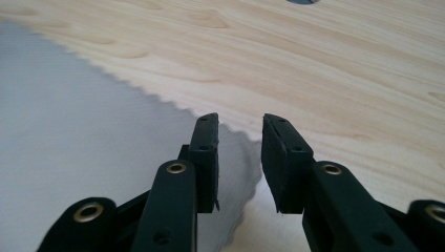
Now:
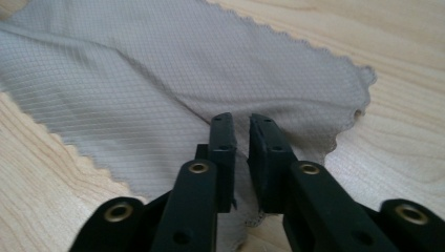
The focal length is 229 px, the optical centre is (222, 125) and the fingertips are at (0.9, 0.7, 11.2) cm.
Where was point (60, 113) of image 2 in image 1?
out of view
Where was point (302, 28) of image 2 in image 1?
[207, 100]
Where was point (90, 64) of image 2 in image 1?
out of view
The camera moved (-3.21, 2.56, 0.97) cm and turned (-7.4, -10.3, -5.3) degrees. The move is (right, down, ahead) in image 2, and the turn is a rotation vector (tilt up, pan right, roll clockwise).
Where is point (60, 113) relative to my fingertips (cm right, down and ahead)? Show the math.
In image 1: out of view, so can't triangulate
Depth by eye ≈ 12.6 cm
Right of the camera = (x − centre x) × depth / focal length = (60 − 222) × 12.6 / 229 = -8.9 cm
Down from the camera = (y − centre y) × depth / focal length = (113 − 125) × 12.6 / 229 = -0.7 cm
Offset = (right, down, depth) − fingertips = (-8.9, -0.7, 12.6) − (0.9, 0.7, 11.2) = (-9.8, -1.4, 1.4) cm
Is that point where the fingertips would close? no
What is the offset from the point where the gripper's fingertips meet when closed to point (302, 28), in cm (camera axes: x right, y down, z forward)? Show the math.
In image 1: (207, 100)
Lens distortion: small
Corrected for the turn = (207, 100) rotated by (7.4, 10.3, 5.3) degrees = (252, 70)
Parallax in x = 252 − 302 = -50 px
Pixels from centre = 252 − 222 = 30 px
Depth = (focal length × move right − pixels from centre × move ahead) / parallax = (229 × (-3.21) − 30 × 0.97) / (-50) = (-735.09 − 29.1) / (-50) = -764.19 / (-50) = 15.3 cm
Right of the camera = (x − centre x) × depth / focal length = (302 − 222) × 15.3 / 229 = 5.3 cm
Down from the camera = (y − centre y) × depth / focal length = (28 − 125) × 15.3 / 229 = -6.5 cm
Offset = (right, down, depth) − fingertips = (5.3, -6.5, 15.3) − (0.9, 0.7, 11.2) = (4.4, -7.2, 4.1) cm
Is that point where the fingertips would close? no
